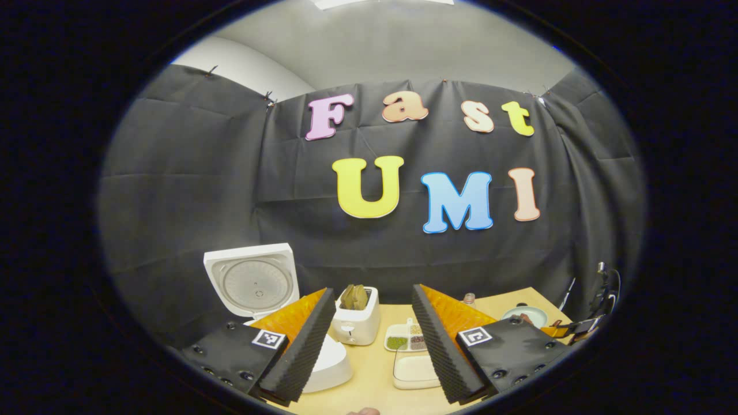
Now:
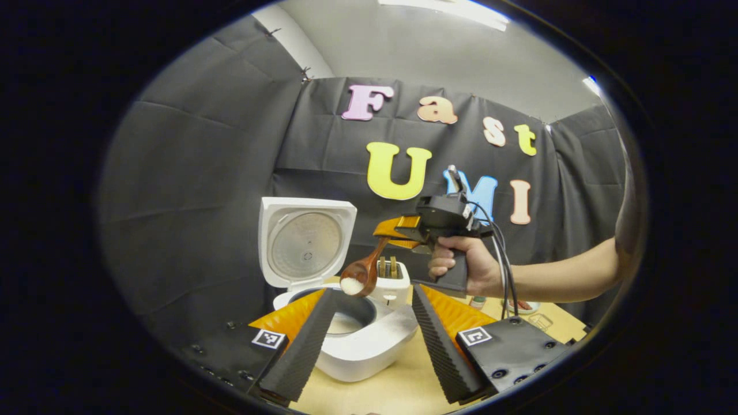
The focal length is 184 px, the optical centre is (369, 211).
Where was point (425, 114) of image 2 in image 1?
[391, 115]
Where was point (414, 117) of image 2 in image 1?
[379, 121]
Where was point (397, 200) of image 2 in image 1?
[374, 218]
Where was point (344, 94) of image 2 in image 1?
[305, 113]
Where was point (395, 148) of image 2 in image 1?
[362, 162]
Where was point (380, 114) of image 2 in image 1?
[343, 127]
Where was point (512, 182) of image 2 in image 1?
[510, 172]
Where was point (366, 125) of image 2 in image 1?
[331, 141]
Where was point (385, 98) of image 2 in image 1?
[345, 107]
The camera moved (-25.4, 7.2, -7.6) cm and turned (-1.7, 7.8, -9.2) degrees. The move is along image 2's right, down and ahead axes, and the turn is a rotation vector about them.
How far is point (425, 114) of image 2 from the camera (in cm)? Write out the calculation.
Match in image 1: (391, 115)
Lens distortion: too large to triangulate
Depth by eye: about 97.6 cm
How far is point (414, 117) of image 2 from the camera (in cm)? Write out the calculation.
Match in image 1: (379, 121)
Lens distortion: too large to triangulate
Depth by eye: about 97.4 cm
